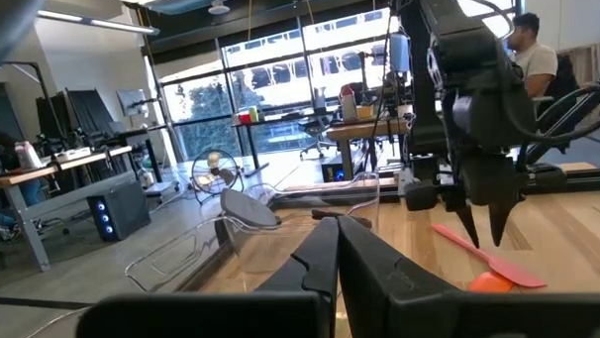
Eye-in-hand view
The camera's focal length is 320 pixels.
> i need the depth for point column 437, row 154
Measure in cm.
65.7 cm
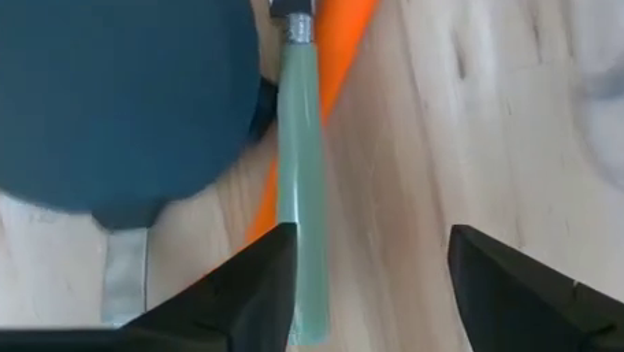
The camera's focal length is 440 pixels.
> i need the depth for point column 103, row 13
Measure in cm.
13.1 cm
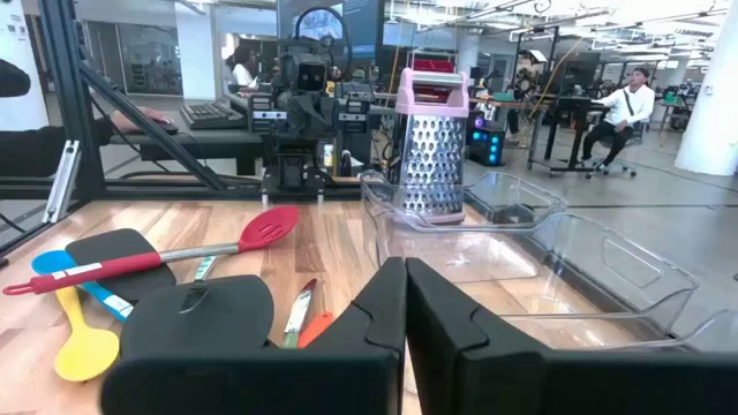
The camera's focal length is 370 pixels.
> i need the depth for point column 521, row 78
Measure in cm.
462.8 cm
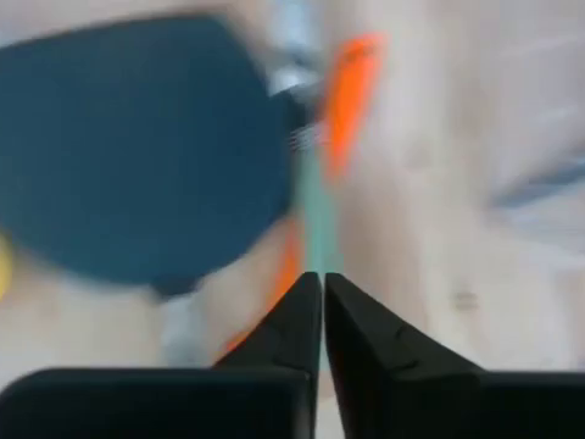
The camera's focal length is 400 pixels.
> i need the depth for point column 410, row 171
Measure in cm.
19.1 cm
